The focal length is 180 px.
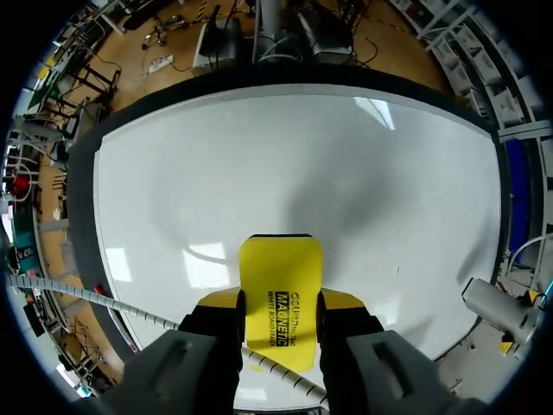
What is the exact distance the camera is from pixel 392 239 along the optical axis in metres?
0.193

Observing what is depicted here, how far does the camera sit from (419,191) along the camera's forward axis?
19.0 centimetres

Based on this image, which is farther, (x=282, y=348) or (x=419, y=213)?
(x=419, y=213)

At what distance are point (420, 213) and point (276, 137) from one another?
207mm

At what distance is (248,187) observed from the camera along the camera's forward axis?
185 mm

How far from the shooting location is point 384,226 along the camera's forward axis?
0.627 feet

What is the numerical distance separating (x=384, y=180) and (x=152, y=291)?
0.337m

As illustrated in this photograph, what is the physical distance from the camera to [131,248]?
0.186 meters

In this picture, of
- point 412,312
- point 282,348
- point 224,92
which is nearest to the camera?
point 282,348

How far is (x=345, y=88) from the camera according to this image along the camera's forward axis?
7.06 inches

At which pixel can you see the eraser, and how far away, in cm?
(280, 294), 9.2 cm

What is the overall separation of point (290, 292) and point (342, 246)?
0.118m

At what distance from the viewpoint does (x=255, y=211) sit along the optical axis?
187 mm

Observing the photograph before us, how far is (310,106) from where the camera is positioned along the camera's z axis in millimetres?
181

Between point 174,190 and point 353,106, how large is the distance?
0.235m

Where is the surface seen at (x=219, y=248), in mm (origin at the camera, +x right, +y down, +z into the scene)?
(-67, 40, 189)

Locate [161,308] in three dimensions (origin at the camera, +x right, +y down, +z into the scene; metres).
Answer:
(-0.172, 0.138, 0.192)

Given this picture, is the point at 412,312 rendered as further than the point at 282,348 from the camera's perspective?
Yes
